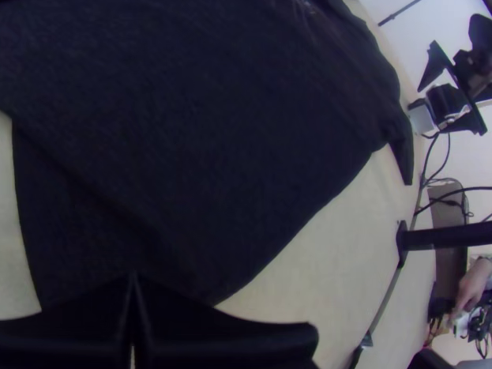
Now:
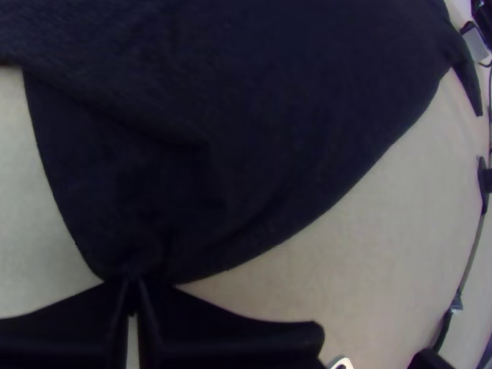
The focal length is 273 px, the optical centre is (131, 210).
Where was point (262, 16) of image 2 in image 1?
[222, 106]
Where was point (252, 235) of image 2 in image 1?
[181, 289]
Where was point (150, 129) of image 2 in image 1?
[113, 197]
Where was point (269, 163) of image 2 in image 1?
[202, 234]
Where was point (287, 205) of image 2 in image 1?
[211, 268]
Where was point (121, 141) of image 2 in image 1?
[87, 202]
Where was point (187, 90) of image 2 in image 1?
[147, 168]
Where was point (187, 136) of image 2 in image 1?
[141, 207]
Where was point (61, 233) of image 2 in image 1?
[28, 272]
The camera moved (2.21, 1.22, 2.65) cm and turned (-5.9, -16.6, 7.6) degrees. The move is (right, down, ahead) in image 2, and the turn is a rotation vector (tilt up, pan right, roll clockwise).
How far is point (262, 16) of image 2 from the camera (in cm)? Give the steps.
Same point in image 1: (222, 106)
Lens distortion: too large to triangulate
Depth by eye ≈ 11.3 cm
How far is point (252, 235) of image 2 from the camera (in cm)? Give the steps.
Same point in image 1: (181, 289)
Lens distortion: too large to triangulate
Depth by eye ≈ 11.1 cm
